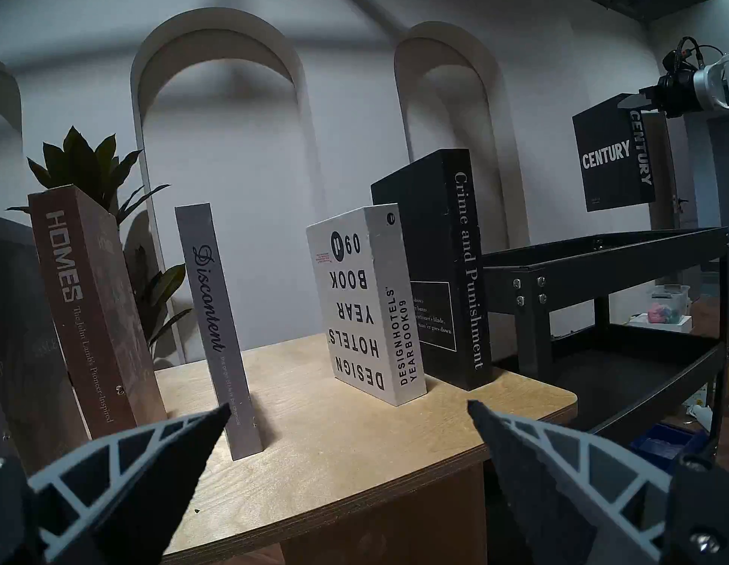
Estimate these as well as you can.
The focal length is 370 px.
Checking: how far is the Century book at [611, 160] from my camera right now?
718 millimeters.
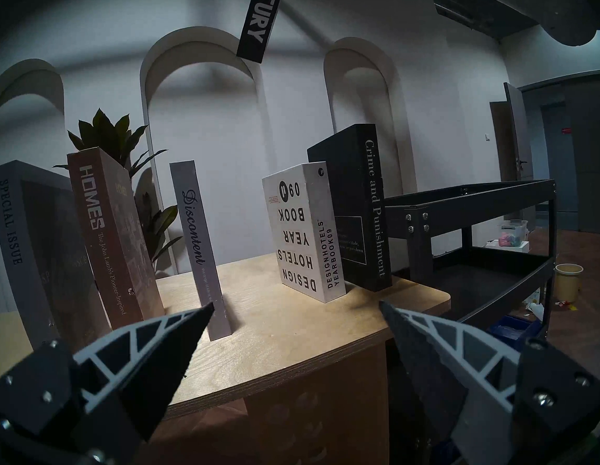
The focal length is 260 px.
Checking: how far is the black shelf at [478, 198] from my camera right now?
465 millimeters.
